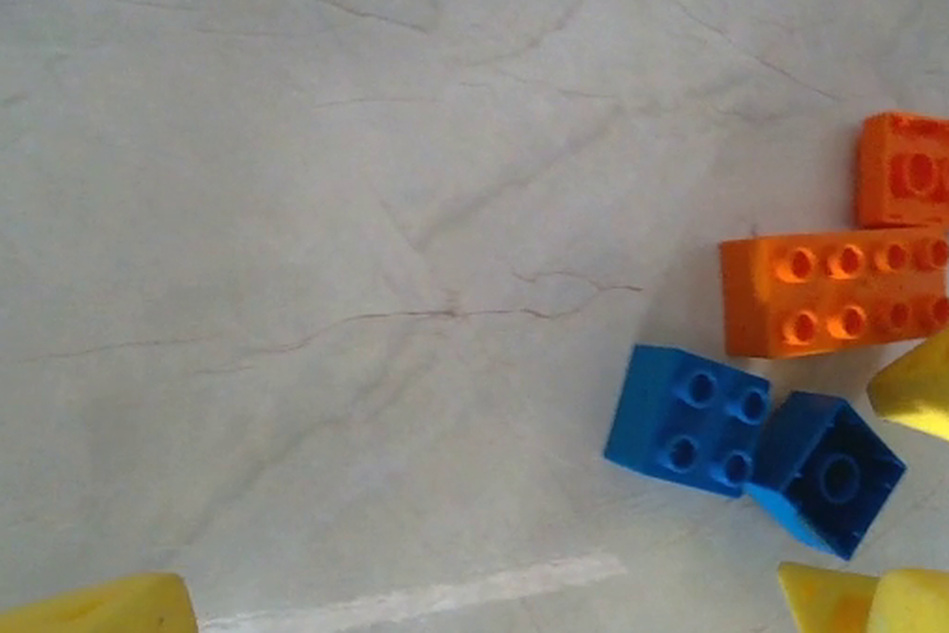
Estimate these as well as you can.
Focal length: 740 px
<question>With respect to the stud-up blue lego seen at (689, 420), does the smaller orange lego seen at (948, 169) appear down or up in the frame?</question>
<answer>Up</answer>
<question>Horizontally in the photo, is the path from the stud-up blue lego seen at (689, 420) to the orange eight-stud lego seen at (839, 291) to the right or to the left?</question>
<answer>Right</answer>
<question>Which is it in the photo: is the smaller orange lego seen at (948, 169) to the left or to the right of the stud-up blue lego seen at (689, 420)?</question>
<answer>Right</answer>
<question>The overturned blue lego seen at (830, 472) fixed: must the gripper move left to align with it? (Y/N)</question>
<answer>N</answer>
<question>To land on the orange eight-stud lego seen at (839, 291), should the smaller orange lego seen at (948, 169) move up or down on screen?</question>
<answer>Down</answer>
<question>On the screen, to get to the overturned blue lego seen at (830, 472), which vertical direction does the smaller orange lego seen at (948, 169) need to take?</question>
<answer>Down</answer>
